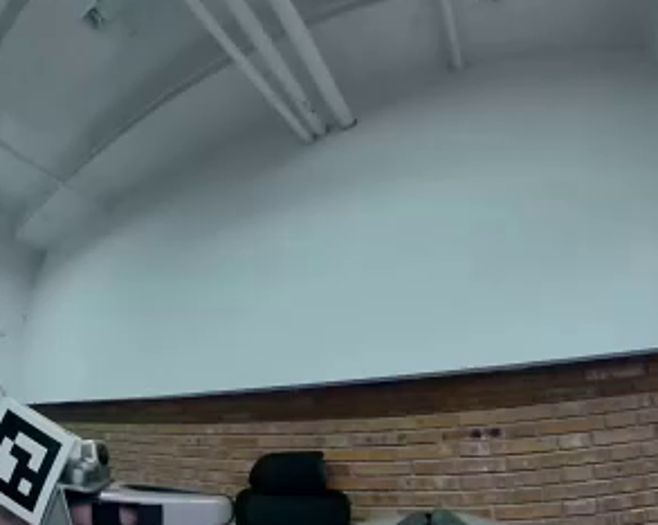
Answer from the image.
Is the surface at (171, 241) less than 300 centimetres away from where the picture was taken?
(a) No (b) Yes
b

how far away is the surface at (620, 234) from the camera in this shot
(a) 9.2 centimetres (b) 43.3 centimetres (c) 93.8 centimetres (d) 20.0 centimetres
c

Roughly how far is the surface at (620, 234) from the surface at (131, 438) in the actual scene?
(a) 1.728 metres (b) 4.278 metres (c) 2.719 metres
c

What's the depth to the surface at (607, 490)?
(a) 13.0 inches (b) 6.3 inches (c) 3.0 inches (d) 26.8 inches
d

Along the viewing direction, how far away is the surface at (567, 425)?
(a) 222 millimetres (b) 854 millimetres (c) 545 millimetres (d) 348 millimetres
b

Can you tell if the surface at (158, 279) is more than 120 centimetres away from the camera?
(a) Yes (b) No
a

